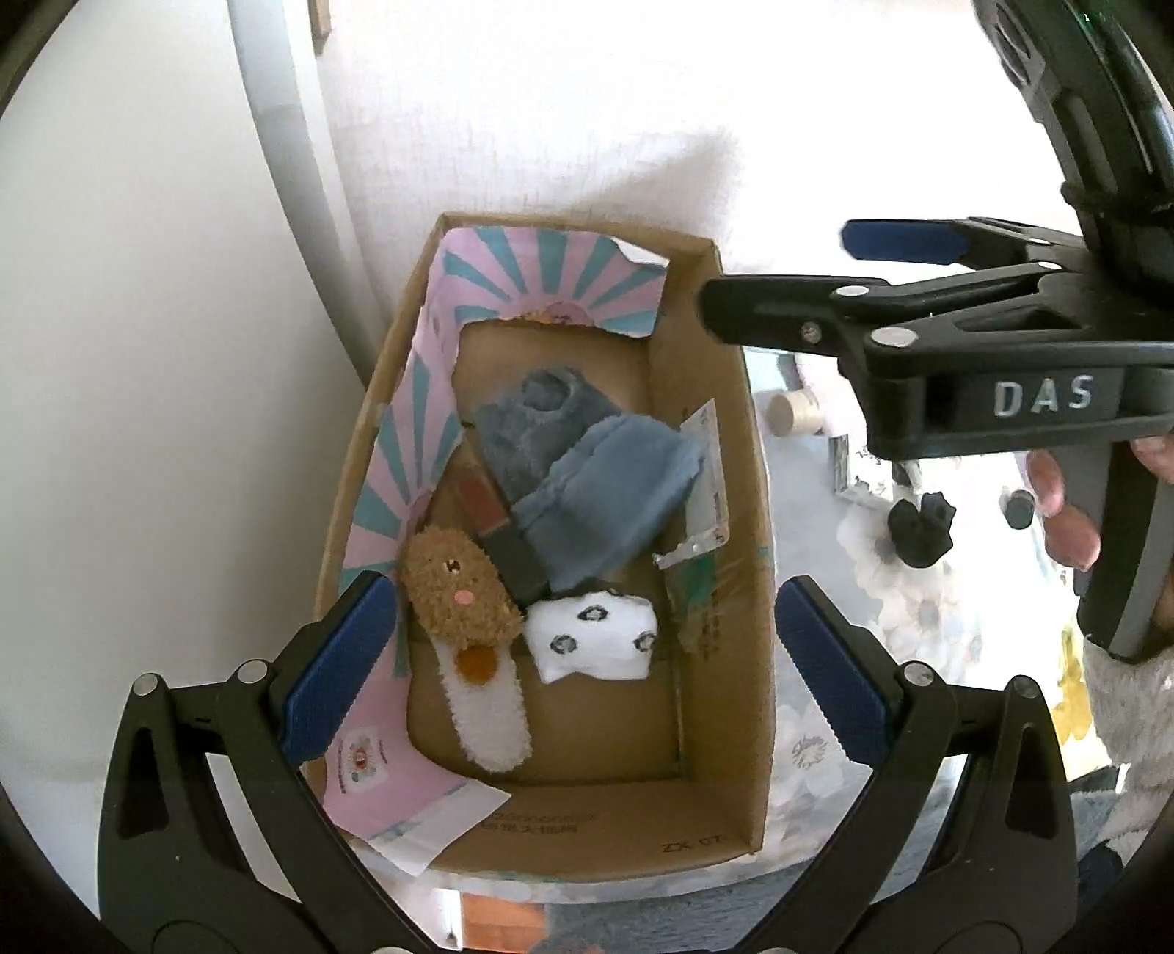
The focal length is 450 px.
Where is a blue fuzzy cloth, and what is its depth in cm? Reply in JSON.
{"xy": [609, 494], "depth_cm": 22.9}
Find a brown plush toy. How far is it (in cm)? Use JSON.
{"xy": [462, 604], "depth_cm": 21.3}
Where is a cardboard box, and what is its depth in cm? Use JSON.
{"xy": [650, 776], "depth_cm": 21.7}
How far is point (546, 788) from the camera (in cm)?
20.5
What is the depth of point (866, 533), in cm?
31.9
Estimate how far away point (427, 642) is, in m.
0.23
